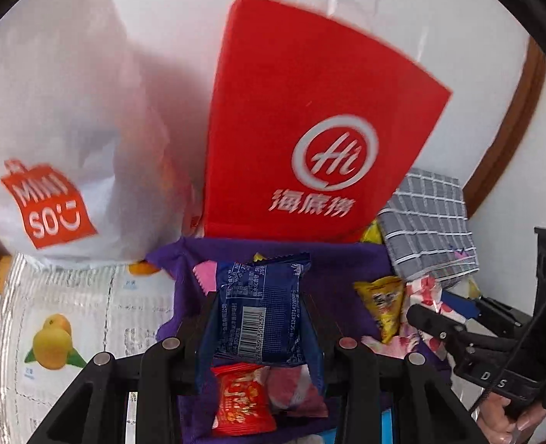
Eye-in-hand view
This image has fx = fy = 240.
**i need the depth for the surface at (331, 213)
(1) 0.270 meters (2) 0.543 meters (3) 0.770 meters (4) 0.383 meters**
1

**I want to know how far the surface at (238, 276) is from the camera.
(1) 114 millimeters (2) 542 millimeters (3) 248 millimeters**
1

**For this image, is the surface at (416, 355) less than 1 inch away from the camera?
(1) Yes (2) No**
2

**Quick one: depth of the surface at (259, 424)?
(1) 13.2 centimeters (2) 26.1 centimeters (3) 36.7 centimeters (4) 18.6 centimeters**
1

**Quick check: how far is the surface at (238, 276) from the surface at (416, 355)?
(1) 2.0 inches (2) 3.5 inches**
2

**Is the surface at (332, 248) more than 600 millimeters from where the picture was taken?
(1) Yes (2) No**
2

